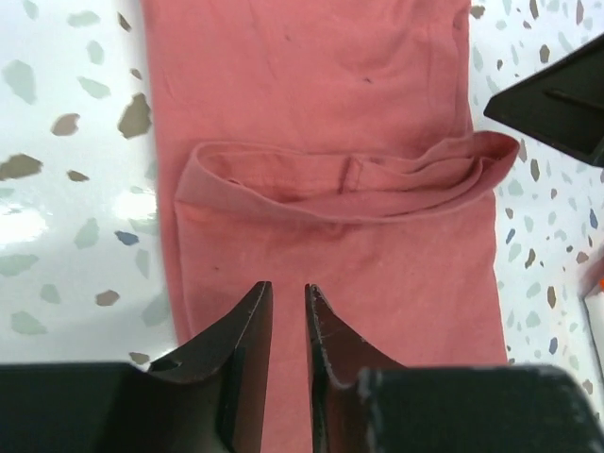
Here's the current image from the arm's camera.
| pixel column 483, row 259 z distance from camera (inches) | 11.1 |
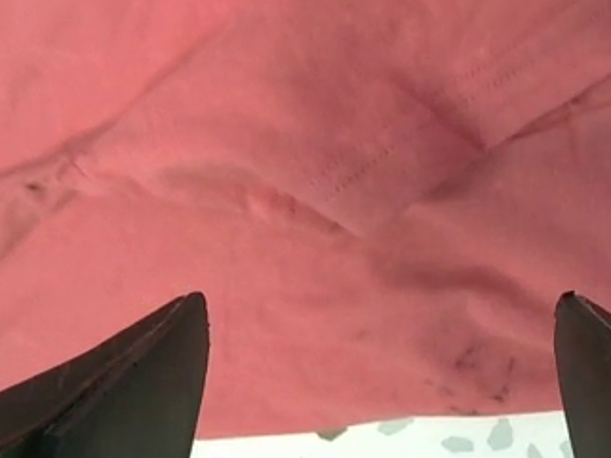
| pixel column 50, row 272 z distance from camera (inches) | 12.8 |
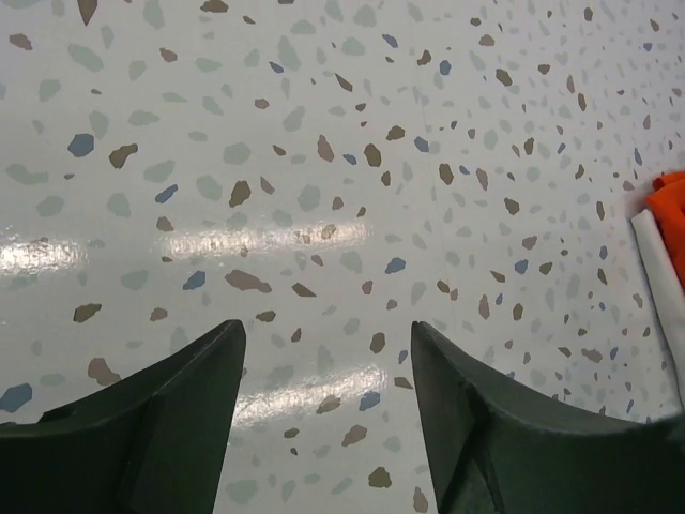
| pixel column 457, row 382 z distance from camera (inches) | 3.6 |
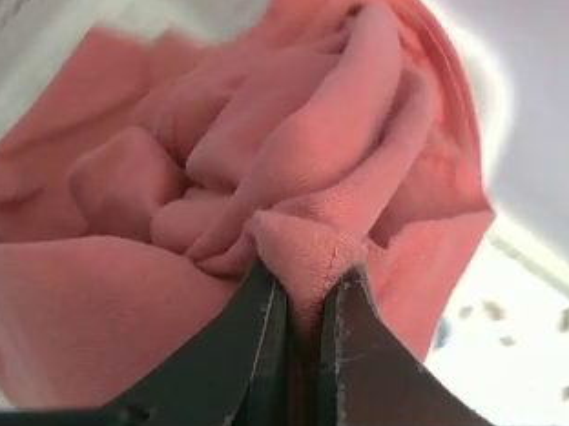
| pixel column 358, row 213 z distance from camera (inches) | 5.6 |
